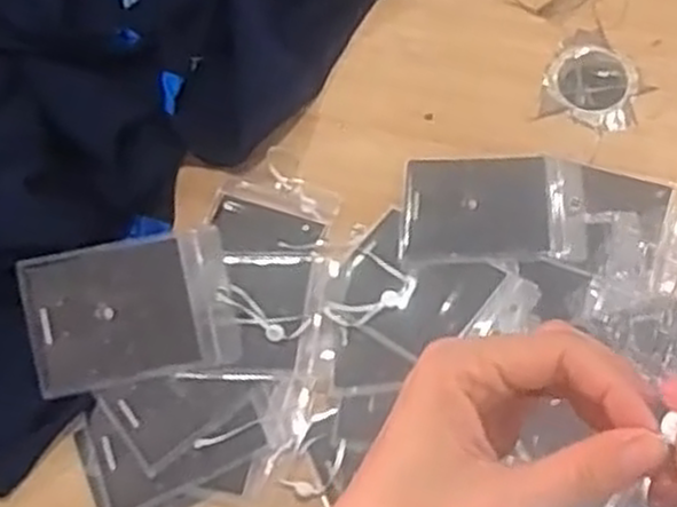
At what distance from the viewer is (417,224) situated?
0.614 m

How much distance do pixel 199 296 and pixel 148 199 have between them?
87 millimetres

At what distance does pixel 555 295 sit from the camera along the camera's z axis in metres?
0.558

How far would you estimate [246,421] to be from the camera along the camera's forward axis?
57.5cm

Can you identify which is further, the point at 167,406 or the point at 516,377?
the point at 167,406

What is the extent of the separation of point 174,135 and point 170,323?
0.131 m

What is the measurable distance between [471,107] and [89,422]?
1.098 ft

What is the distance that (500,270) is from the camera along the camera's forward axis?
0.581 m

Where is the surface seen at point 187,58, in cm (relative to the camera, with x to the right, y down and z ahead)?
(-10.1, -13.5, 62.8)

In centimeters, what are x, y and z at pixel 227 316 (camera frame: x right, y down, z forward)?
(-6.9, 4.0, 59.3)

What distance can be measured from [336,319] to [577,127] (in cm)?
22.3

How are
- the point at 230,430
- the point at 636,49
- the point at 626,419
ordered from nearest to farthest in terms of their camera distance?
the point at 626,419, the point at 230,430, the point at 636,49

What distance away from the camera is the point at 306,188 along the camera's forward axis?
2.077ft

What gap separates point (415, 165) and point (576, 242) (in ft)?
0.429

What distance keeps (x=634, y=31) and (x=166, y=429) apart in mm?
437

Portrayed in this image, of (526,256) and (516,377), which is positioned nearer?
(516,377)

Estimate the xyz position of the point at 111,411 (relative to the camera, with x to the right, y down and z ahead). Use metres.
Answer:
(-0.139, 0.099, 0.594)

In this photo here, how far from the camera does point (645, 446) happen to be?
0.871 feet

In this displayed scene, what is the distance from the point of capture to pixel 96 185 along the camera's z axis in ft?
1.989

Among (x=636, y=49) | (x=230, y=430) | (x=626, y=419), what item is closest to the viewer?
(x=626, y=419)

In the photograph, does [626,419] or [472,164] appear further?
[472,164]

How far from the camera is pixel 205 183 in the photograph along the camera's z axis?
0.666 metres

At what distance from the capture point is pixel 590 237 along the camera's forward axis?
0.583 metres
